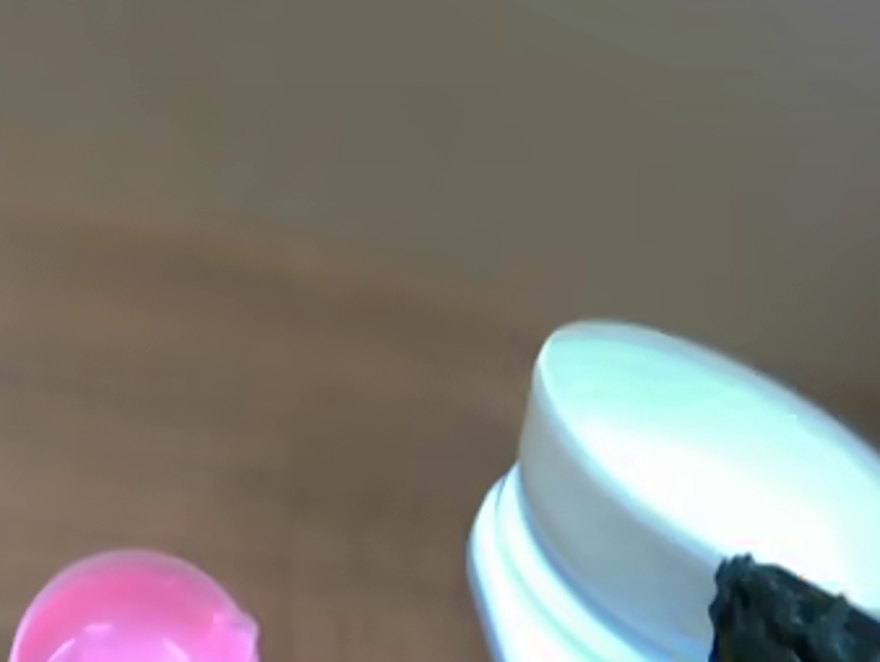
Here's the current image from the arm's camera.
Quick sanity check: is the bowl located at (688, 467) closer than 8 in to the end effector tips? Answer in JSON.
Answer: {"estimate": false}
Quick sanity check: is the pink scoop located at (134, 660) closer than 3 in to the end effector tips? Answer in JSON.
Answer: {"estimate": false}
